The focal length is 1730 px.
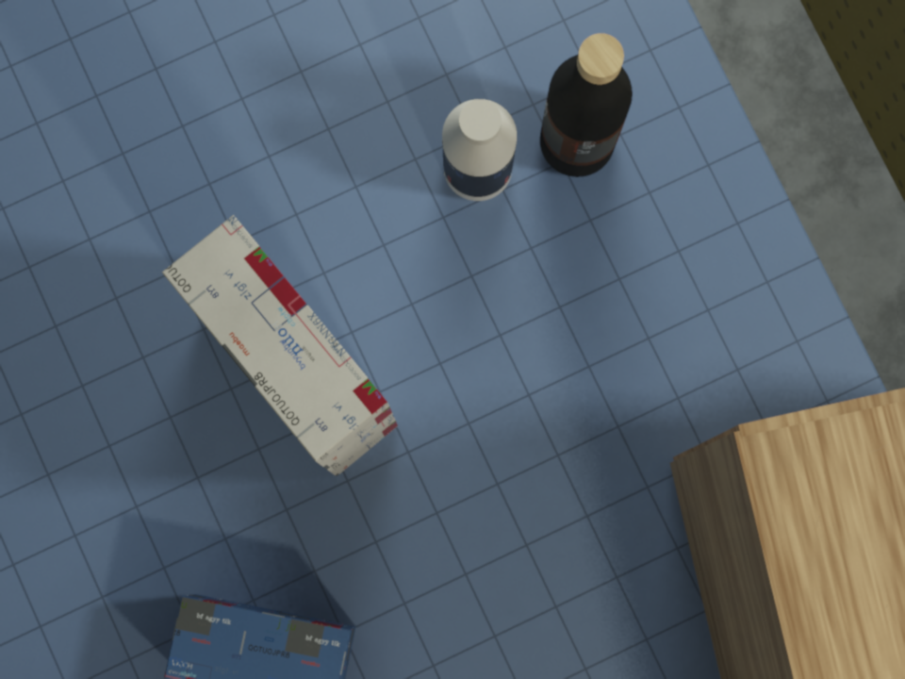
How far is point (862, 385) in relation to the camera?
1347 mm

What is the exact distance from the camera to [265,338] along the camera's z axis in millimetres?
1151

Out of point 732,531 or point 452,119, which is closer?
point 732,531

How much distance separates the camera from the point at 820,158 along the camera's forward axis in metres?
2.087

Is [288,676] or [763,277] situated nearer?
[288,676]

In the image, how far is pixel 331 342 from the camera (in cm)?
115.0

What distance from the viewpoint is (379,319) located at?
1355 mm

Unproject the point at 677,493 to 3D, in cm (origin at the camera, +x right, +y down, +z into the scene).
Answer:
(17.4, 11.9, 133.5)

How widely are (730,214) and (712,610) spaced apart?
0.312 meters

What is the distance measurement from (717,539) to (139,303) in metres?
0.490

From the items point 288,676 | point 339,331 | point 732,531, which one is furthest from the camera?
point 339,331

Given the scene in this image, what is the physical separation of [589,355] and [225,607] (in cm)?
34.1

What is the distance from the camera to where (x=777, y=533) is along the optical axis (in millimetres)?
1020

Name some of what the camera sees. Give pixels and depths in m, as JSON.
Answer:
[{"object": "bottle", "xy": [478, 149], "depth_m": 1.245}]

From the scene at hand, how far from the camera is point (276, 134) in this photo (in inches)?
54.12

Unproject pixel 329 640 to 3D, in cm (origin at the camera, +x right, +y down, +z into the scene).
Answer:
(-8.9, 21.9, 125.5)

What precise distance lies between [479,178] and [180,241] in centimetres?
25.0

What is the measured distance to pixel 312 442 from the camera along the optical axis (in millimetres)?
1142
